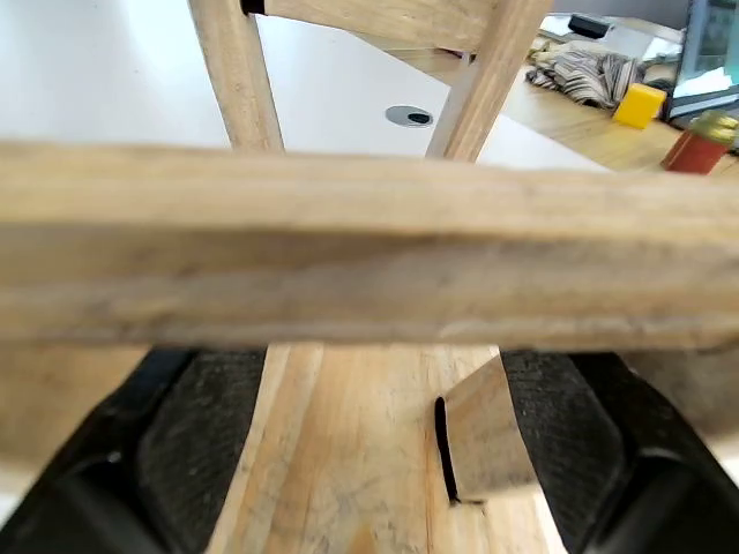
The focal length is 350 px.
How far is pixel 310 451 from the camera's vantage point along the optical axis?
160 millimetres

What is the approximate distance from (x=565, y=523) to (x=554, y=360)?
0.030 meters

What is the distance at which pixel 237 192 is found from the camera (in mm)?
44

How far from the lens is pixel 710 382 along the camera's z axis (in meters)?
0.059

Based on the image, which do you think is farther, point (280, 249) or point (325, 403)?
point (325, 403)

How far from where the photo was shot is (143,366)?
6.0 cm

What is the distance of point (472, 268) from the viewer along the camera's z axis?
0.163 ft

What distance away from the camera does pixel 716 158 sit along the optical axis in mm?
404

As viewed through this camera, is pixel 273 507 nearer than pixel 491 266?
No

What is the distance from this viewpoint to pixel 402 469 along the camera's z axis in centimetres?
14.9

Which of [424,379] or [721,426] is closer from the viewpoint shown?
[721,426]

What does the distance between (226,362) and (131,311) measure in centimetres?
2.3

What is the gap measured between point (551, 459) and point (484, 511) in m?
0.086

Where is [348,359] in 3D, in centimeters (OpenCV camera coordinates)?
(-1.5, 3.8, 19.3)

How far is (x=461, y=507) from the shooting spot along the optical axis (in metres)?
0.138

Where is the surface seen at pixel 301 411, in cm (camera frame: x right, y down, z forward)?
(-3.6, 5.9, 17.2)

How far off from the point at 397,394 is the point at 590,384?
13.2 centimetres
